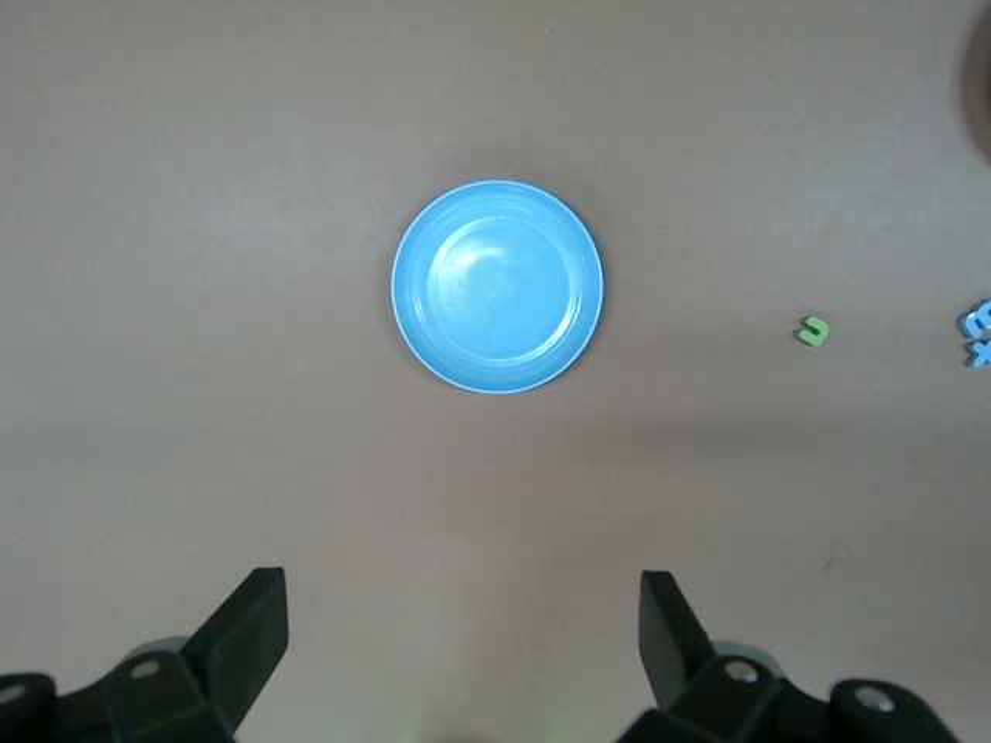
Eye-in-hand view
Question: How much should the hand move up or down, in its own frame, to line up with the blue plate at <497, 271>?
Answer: 12.8 centimetres up

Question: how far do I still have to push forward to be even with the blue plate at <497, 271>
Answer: 43.0 centimetres

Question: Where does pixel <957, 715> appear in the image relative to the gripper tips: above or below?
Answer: below

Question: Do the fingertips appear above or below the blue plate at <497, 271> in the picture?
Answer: below

